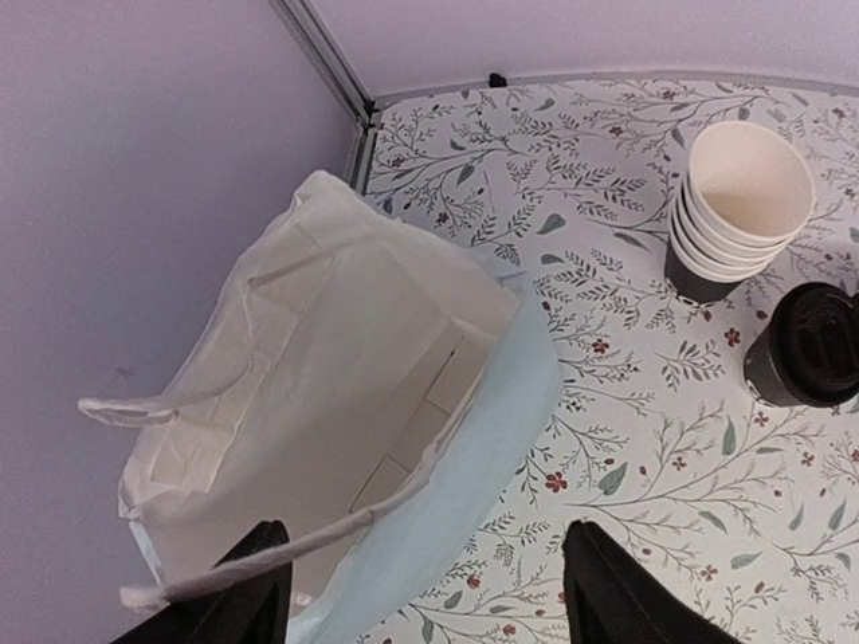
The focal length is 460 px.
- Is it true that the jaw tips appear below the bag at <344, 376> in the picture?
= yes
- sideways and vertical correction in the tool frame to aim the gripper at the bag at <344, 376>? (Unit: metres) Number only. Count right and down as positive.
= [-0.059, 0.090]
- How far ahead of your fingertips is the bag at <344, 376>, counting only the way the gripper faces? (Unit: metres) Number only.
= 0.208
